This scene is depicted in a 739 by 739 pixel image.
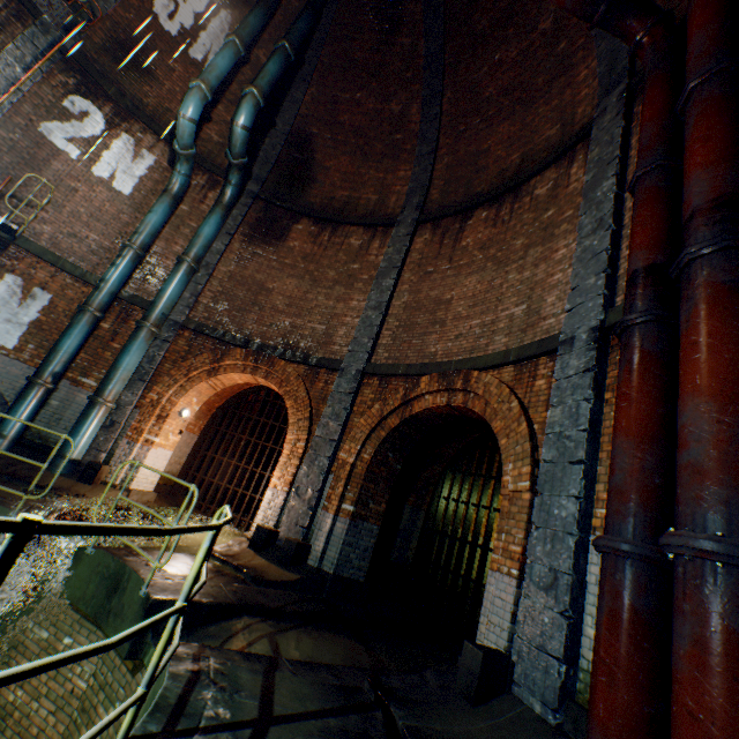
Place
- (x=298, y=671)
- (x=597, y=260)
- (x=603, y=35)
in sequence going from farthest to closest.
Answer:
(x=603, y=35), (x=597, y=260), (x=298, y=671)

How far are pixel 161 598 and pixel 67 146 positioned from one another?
11.3 metres

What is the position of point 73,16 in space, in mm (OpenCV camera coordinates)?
(-6957, -8286, 8680)

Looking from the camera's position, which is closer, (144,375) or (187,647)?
(187,647)

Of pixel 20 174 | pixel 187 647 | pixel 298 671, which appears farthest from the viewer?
pixel 20 174

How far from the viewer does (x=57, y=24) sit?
29.7 ft

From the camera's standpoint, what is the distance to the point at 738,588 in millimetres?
1897

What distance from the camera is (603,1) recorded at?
520 cm

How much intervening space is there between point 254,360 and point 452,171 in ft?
26.2

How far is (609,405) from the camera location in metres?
4.31

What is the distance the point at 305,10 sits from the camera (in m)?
11.2

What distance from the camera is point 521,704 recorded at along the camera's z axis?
11.7ft

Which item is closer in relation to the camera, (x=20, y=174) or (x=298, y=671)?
(x=298, y=671)

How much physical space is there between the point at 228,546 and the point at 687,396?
306 inches

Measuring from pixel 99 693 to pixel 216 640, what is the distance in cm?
162

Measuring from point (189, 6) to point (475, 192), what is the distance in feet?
33.7

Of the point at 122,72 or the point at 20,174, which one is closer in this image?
the point at 20,174

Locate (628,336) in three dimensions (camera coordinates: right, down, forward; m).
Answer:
(2.47, -0.31, 3.52)

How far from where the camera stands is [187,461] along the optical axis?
11953 millimetres

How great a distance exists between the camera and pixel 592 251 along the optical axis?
17.9 feet

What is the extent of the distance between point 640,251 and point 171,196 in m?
11.4

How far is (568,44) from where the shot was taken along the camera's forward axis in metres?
8.66

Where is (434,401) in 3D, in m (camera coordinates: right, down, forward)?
(1.33, 0.65, 7.54)
